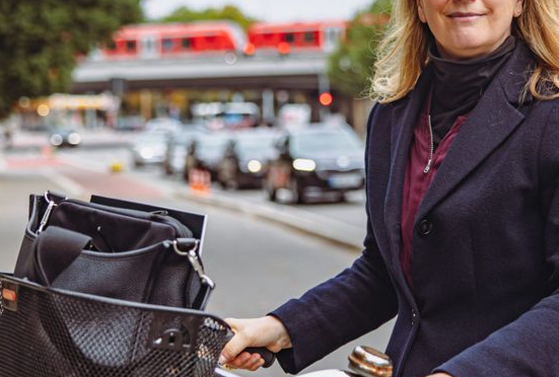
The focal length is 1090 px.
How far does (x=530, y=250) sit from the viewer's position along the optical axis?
1945 millimetres

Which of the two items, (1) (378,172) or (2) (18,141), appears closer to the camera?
(1) (378,172)

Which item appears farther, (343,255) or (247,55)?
(247,55)

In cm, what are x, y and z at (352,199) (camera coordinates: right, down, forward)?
(158, 23, 2352)

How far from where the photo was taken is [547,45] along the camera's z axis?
2.09 m

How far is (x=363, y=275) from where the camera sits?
7.61 ft

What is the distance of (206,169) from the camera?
104 feet

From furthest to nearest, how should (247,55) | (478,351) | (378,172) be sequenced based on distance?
(247,55) > (378,172) > (478,351)

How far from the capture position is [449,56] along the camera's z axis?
214 centimetres

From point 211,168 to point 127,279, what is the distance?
29858 millimetres

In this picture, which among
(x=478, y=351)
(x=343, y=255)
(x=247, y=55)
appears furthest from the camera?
(x=247, y=55)

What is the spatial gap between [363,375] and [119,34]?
35.1 m

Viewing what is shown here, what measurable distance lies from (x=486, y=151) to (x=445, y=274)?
24 cm

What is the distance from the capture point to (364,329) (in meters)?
2.35

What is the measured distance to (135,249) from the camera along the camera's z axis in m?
1.78

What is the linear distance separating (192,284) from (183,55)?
251ft

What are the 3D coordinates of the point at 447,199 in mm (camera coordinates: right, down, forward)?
(308, 19, 1987)

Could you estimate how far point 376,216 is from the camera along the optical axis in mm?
2206

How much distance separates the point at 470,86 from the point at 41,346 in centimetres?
94

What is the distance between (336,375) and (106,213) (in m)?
0.48

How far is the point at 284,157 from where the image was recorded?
22897mm

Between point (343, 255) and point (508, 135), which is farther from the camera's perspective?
point (343, 255)

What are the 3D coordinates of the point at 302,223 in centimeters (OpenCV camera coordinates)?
(36, 54, 1692)
